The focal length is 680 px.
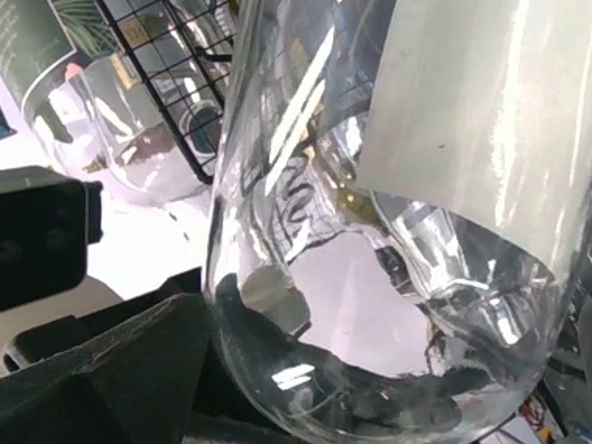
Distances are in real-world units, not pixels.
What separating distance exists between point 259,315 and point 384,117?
0.048m

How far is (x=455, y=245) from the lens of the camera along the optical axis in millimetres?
119

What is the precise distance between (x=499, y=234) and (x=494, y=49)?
32 millimetres

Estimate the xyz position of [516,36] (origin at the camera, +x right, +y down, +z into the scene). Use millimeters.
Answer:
(37, -31, 109)

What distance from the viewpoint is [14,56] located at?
284 mm

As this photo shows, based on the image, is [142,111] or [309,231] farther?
[142,111]

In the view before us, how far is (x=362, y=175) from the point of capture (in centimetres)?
12.0

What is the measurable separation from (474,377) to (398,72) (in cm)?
6.0

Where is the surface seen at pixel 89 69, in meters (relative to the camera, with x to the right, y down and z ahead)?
(-0.076, -0.058, 0.269)

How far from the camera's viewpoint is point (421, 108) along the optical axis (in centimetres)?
11.4

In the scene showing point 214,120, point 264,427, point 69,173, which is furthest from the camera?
point 69,173

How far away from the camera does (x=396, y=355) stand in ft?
0.427

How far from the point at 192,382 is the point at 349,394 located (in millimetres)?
32

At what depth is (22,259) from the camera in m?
0.245

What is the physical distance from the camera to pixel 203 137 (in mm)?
266

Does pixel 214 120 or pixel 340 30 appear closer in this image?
pixel 340 30

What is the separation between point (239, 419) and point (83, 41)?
15.8cm

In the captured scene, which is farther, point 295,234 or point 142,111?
point 142,111

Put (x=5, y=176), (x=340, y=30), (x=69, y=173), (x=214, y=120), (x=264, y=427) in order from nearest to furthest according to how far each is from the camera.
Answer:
(x=340, y=30) < (x=264, y=427) < (x=5, y=176) < (x=214, y=120) < (x=69, y=173)

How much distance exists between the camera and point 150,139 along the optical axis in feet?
0.908

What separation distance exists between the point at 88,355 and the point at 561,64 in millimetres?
90

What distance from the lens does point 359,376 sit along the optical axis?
13.6 cm

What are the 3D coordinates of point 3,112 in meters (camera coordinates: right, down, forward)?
(-0.254, -0.097, 0.642)
